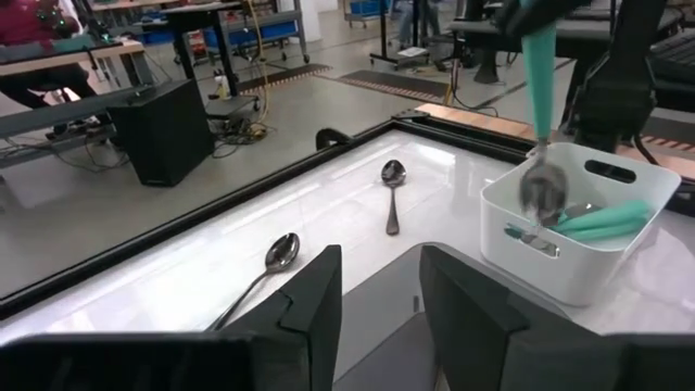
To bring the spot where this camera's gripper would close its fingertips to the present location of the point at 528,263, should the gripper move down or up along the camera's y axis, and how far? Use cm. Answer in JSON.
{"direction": "down", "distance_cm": 4.7}

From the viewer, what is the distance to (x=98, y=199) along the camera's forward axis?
2350 millimetres

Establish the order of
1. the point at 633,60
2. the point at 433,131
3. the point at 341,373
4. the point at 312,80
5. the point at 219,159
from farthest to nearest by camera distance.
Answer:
the point at 312,80
the point at 219,159
the point at 433,131
the point at 633,60
the point at 341,373

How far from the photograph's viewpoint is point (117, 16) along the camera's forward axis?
287.0cm

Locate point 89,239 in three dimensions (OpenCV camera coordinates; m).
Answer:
(-1.487, 0.233, 1.983)

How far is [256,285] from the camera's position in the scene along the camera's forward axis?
15.92 inches

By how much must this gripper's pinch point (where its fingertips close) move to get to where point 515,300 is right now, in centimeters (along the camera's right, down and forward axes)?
(2.3, 0.1, -4.0)

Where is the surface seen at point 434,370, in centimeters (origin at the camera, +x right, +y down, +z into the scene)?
(7.2, 14.6, 29.7)

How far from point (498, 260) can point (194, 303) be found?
0.341 m

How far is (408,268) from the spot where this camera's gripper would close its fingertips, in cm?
21.9

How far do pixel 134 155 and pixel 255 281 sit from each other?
2.337 meters

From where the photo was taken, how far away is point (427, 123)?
752 mm

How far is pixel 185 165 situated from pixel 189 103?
45.3 centimetres

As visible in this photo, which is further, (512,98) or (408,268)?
(512,98)

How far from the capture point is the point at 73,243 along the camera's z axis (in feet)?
6.423

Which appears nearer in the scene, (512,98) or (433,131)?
(433,131)

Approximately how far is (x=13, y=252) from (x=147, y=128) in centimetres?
97.9

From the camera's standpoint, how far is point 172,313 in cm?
37.8

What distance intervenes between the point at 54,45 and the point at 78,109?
17.61 inches

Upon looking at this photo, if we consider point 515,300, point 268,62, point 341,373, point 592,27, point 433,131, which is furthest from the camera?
point 268,62

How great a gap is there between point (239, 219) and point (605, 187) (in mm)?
496

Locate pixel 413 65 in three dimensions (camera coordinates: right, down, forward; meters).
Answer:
(0.819, -1.739, 4.588)

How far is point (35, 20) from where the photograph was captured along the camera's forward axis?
2.289 m

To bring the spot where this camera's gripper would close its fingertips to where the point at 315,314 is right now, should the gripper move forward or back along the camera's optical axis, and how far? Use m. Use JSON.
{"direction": "back", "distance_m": 0.045}

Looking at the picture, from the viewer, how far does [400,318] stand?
0.344m

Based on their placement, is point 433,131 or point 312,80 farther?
point 312,80

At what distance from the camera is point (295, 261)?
0.433 m
